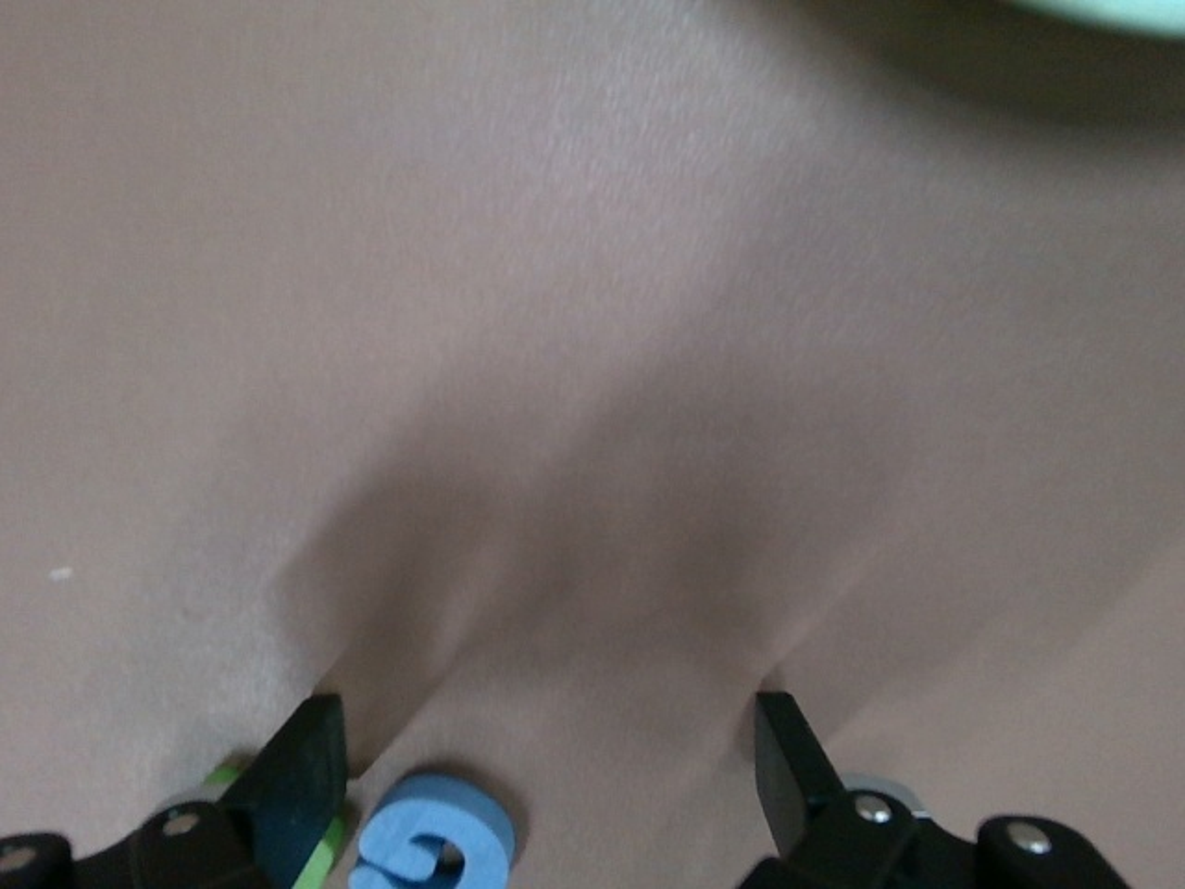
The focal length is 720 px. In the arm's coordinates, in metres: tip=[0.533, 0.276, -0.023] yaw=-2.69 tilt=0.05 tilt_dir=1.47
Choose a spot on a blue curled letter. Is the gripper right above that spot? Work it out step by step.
Blue curled letter: at (426, 813)
Spot straight below the gripper: (549, 708)
Error right in the picture ≈ -0.023 m
Error up in the picture ≈ -0.009 m
Picture right, in the arm's axes = (cos(yaw), sin(yaw)) = (cos(-2.69), sin(-2.69)) = (-0.900, -0.436)
Picture up, in the arm's axes = (-sin(yaw), cos(yaw)) = (0.436, -0.900)
Move = error right * picture right + error up * picture up = -0.023 * (-0.900, -0.436) + (-0.009) * (0.436, -0.900) = (0.017, 0.018) m
Target = tip + move = (0.533, 0.276) + (0.017, 0.018) = (0.550, 0.294) m
Distance to move = sqrt(0.017^2 + 0.018^2) = 0.025 m
Lined up (within 0.02 m)? 0.025 >= 0.02, so no
